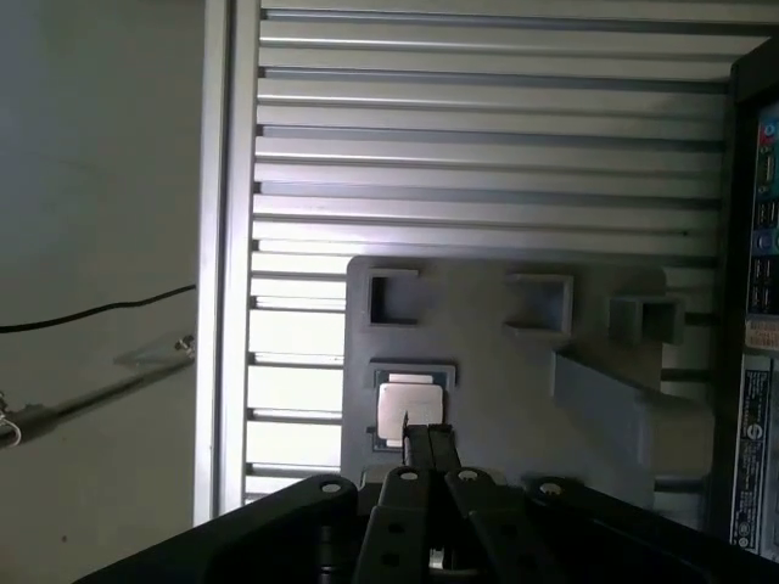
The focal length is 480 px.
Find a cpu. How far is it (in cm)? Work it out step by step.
Location: (409, 406)
Edges: (376, 411), (443, 411)
Size in the image = 443 − 376 = 67 px
Real size ≈ 4.4 cm
Depth = focal length × real size ÷ size in the image = 480 × 4.4 ÷ 67 = 31.5 cm
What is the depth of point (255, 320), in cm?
33.8
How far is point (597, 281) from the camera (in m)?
0.33
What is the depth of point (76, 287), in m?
1.20
